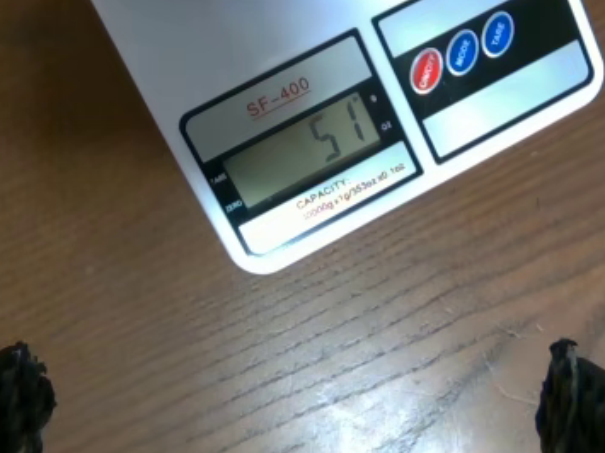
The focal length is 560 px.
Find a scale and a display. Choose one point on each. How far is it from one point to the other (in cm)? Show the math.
Scale: at (338, 82), depth ≈ 18.6 cm
Display: at (334, 133), depth ≈ 18.9 cm
Offset across the image ≈ 1.7 cm
Depth offset = 18.9 - 18.6 = 0.3 cm
Straight-line distance = √(offset across the image² + depth offset²) = √(1.7² + 0.3²) = 1.7 cm
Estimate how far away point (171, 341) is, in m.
0.202
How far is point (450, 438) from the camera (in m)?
0.215
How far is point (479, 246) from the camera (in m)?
0.214
